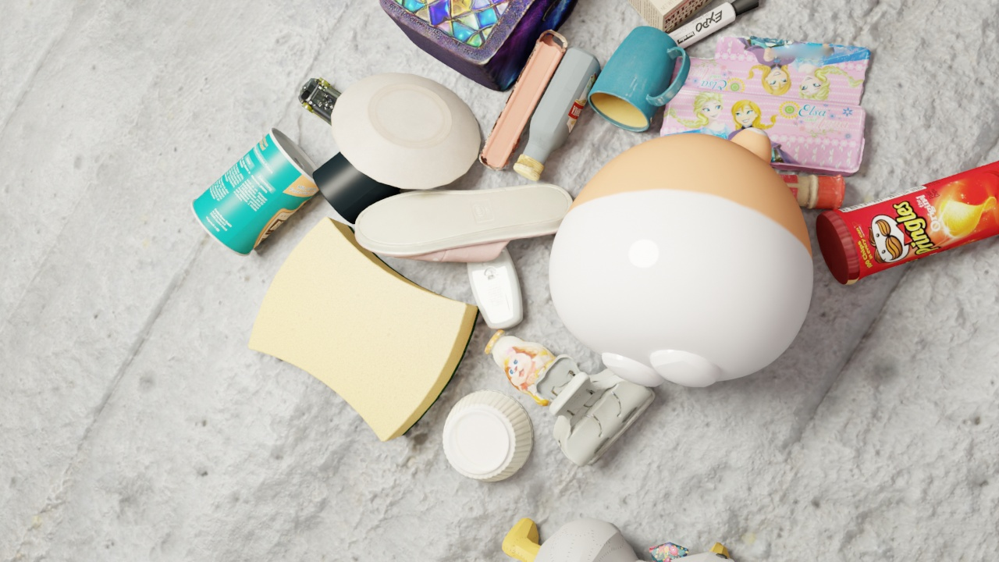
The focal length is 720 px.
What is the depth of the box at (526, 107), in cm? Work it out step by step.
Opposite edges: (557, 33), (488, 167)
True size ≈ 18.9 cm
Apparent size = √((557 - 488)² + (167 - 33)²) = 151 px
Distance = focal length · true size / apparent size = 720 · 18.9 / 151 = 90.1 cm
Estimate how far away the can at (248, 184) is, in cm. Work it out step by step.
Opposite edges: (212, 236), (303, 152)
True size ≈ 16.4 cm
Apparent size = √((303 - 212)² + (236 - 152)²) = 124 px
Distance = focal length · true size / apparent size = 720 · 16.4 / 124 = 95.2 cm
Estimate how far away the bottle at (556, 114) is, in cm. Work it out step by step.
Opposite edges: (589, 53), (522, 176)
True size ≈ 17.5 cm
Apparent size = √((589 - 522)² + (176 - 53)²) = 140 px
Distance = focal length · true size / apparent size = 720 · 17.5 / 140 = 90.0 cm
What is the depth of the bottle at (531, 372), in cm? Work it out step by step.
Opposite edges: (491, 337), (564, 387)
True size ≈ 10.7 cm
Apparent size = √((564 - 491)² + (387 - 337)²) = 88 px
Distance = focal length · true size / apparent size = 720 · 10.7 / 88 = 87.5 cm
